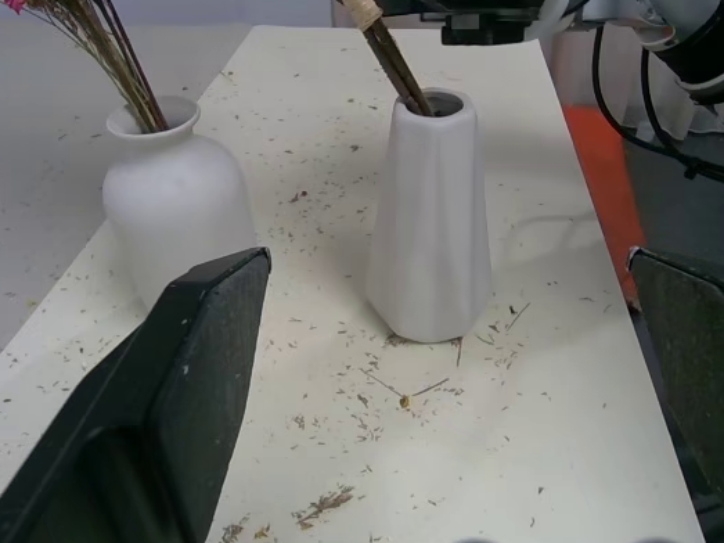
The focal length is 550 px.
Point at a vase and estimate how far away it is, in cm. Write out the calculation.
Position in the image: (176, 194)
Edge pixels: (108, 219), (238, 168)
Span in the image = √((238 − 108)² + (219 − 168)²) = 140 px
Actual span ≈ 6.9 cm
Distance = focal length × actual span ÷ span in the image = 550 × 6.9 ÷ 140 = 27.1 cm
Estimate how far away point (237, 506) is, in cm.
25.1
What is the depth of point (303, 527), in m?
0.243
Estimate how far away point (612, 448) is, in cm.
27.3
